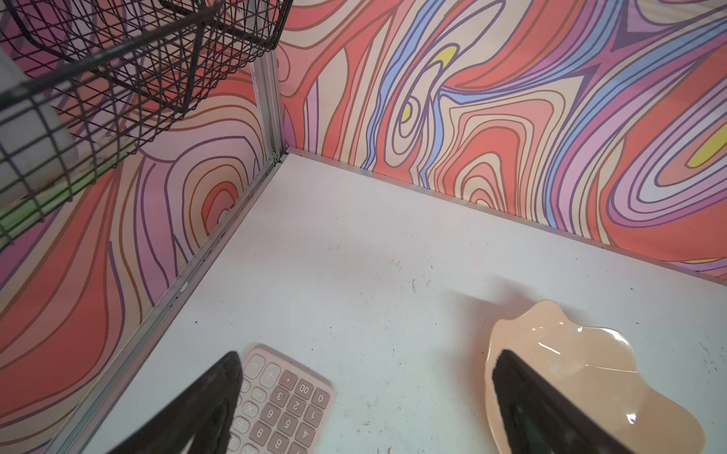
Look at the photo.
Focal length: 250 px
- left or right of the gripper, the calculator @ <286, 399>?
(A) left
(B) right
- A
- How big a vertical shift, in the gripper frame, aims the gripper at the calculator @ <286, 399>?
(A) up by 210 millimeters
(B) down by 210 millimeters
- B
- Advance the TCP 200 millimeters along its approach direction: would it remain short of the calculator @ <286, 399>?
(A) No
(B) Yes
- A
